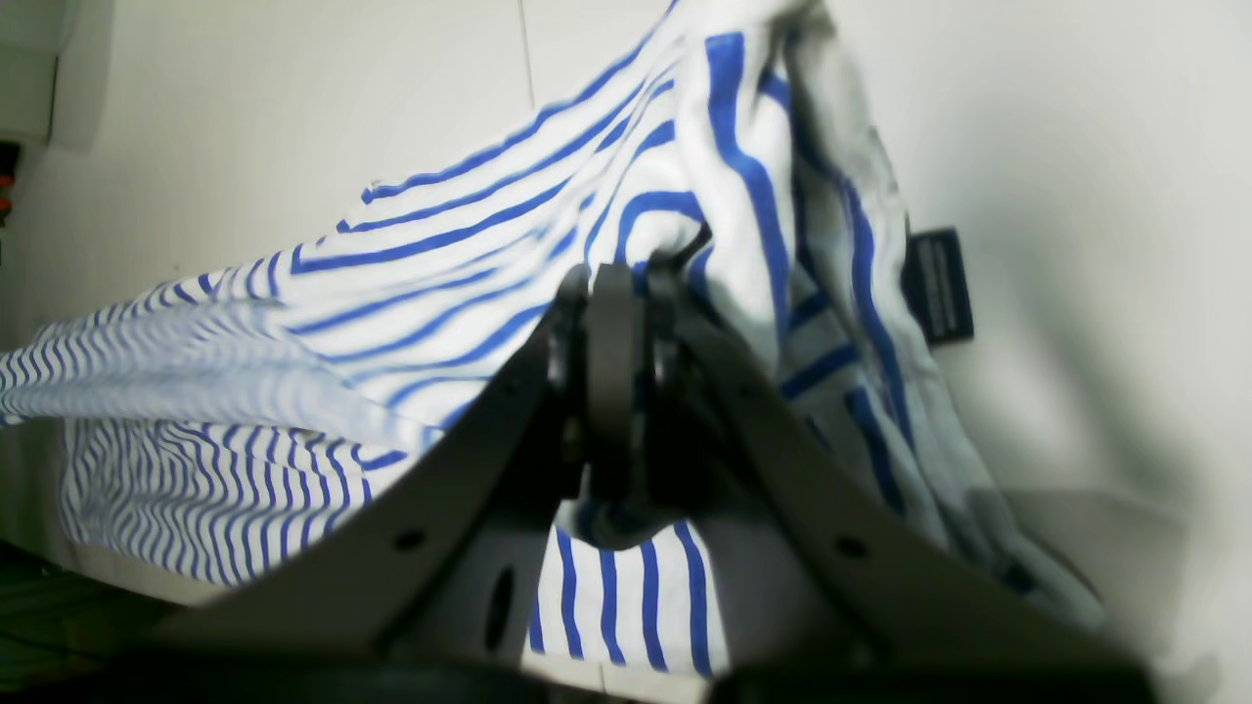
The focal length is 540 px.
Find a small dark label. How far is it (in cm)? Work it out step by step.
Position in the image: (932, 277)
Edges: (924, 233), (945, 343)
Span in the image = √((945 − 924)² + (343 − 233)²) = 112 px
True span ≈ 3.4 cm
Depth = focal length × true span / span in the image = 540 × 3.4 / 112 = 16.4 cm
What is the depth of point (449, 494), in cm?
6.4
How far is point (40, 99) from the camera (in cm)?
51.0
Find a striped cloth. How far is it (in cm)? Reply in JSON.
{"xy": [415, 289], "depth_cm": 23.6}
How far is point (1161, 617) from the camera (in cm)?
13.7
